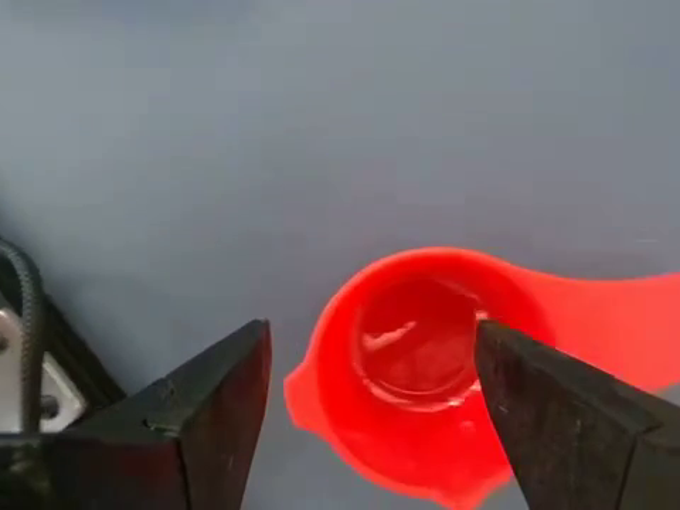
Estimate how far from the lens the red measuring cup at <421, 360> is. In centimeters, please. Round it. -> around 18 cm
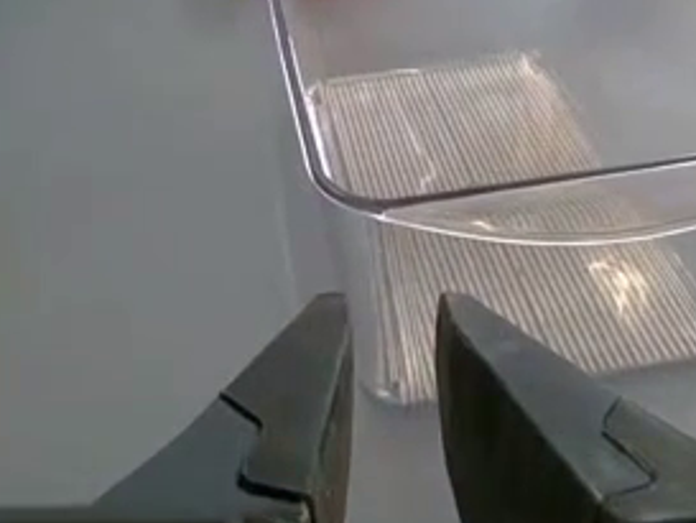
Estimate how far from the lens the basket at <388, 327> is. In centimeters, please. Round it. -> around 26 cm
